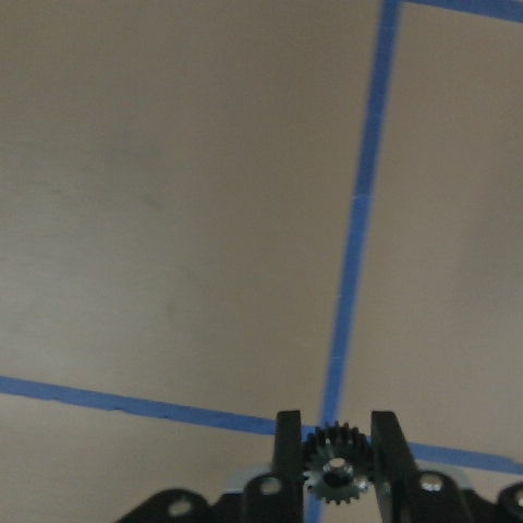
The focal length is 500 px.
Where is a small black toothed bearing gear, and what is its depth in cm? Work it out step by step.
Location: (336, 451)
Opposite edges: (335, 424), (340, 501)
Span in pixels = √((340 − 335)² + (501 − 424)²) = 77 px
Actual span ≈ 2.2 cm
Distance from the camera = focal length × actual span ÷ span in pixels = 500 × 2.2 ÷ 77 = 14.3 cm
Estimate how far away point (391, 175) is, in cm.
26.2
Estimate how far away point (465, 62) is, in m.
0.253
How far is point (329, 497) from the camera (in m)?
0.151
